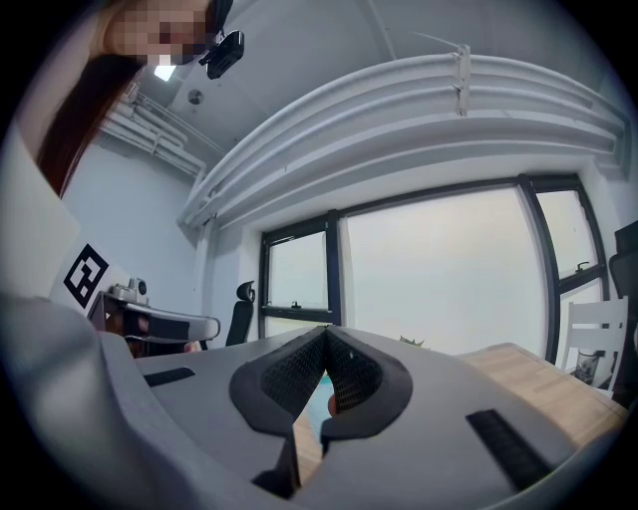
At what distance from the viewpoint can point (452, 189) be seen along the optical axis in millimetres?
880

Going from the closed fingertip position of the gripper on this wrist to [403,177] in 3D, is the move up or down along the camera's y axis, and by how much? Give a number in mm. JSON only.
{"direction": "up", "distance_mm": 562}

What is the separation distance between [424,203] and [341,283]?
2.995 ft

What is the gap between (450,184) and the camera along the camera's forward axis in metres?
0.890

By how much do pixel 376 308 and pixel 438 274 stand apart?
0.509 metres

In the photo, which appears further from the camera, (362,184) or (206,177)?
(206,177)

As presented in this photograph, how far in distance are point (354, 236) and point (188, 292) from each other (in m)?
2.177

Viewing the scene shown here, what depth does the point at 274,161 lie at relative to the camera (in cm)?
96.6

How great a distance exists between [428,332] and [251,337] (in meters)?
1.580

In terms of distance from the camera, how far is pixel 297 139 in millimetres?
828

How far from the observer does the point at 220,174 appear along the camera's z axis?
1.007 metres

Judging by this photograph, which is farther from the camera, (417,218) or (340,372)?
(417,218)

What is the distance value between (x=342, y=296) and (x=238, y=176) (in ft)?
4.360

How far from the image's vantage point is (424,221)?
3.309 ft

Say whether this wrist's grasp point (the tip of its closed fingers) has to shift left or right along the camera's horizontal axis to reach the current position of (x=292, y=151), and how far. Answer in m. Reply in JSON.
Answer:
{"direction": "left", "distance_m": 0.211}

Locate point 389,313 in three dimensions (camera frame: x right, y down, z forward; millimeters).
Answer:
(472, 438, 1010)

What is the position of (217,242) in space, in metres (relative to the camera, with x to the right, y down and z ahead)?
(-1.478, -0.153, 1.820)

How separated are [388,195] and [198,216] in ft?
7.119

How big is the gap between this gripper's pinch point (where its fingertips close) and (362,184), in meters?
1.043

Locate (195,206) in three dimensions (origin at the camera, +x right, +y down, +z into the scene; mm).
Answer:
(-1476, -538, 1371)

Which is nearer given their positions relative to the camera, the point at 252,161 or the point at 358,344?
the point at 358,344

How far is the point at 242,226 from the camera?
5.075 feet

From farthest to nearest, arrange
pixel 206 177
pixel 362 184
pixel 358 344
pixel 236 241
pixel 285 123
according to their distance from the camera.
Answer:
pixel 236 241, pixel 206 177, pixel 362 184, pixel 285 123, pixel 358 344

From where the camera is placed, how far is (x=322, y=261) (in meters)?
1.333

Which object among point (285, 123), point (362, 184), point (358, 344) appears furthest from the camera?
point (362, 184)

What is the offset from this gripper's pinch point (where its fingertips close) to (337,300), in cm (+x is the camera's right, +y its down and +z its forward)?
(10.3, 30.4, 100.8)

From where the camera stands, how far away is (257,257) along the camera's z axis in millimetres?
1618
